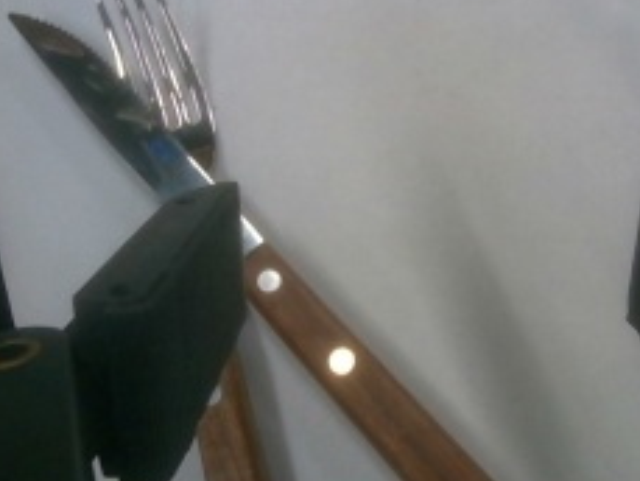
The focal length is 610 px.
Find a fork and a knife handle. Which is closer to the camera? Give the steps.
Fork: at (157, 74), depth ≈ 18.6 cm
Knife handle: at (434, 465), depth ≈ 14.3 cm
Depths: 14.3 < 18.6
Closer: knife handle
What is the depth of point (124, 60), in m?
0.188
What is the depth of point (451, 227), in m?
0.167
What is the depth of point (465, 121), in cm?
17.4
